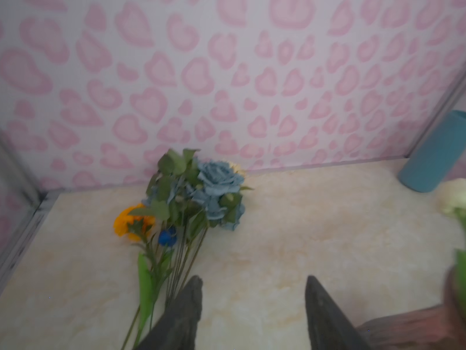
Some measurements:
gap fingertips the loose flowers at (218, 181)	30.1 cm
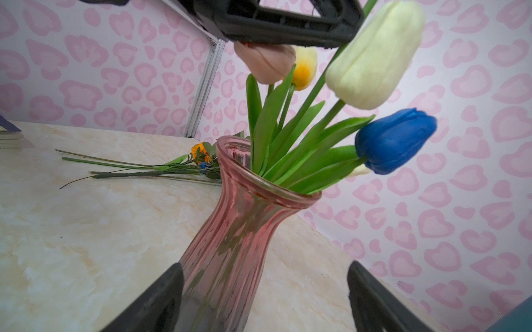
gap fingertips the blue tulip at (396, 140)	10.3 cm
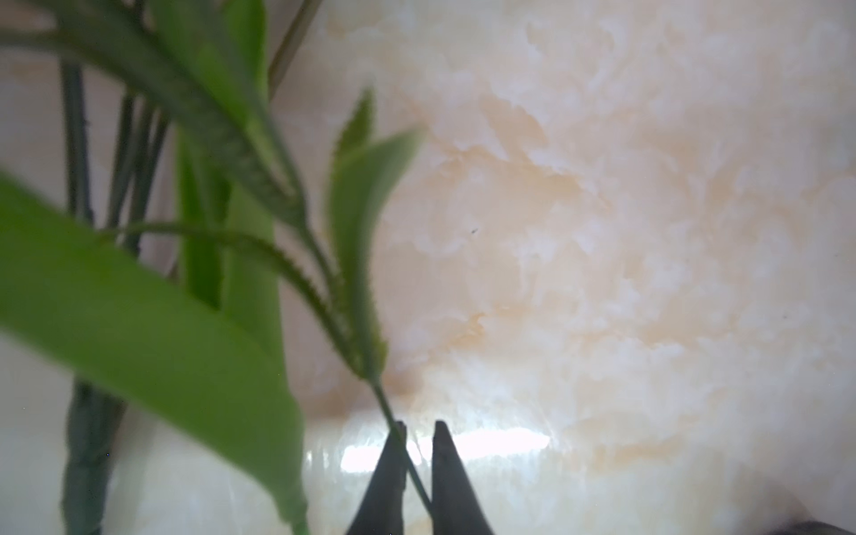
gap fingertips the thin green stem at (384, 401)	1.9 cm
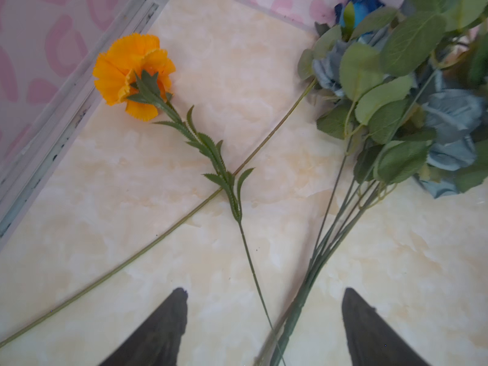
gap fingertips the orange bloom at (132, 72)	19.2 cm
